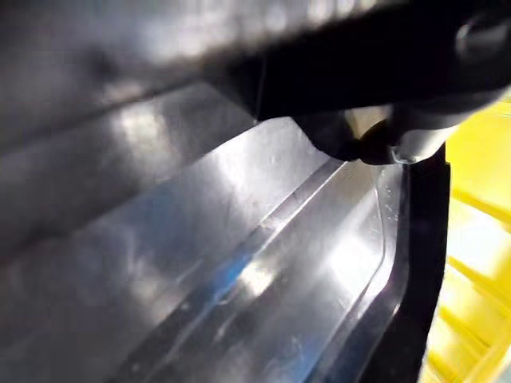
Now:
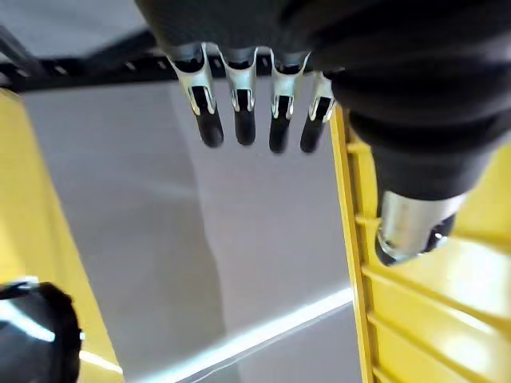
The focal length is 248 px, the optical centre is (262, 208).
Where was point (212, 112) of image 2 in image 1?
moved
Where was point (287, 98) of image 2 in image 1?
moved
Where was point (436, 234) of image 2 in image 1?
moved
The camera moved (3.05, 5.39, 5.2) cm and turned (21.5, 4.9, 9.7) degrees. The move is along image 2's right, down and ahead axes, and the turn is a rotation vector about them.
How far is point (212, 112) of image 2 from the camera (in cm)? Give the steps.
In image 1: it moved, so can't triangulate
Depth ≈ 13.9 cm
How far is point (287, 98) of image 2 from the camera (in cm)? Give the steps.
In image 1: it moved, so can't triangulate
Depth ≈ 15.6 cm
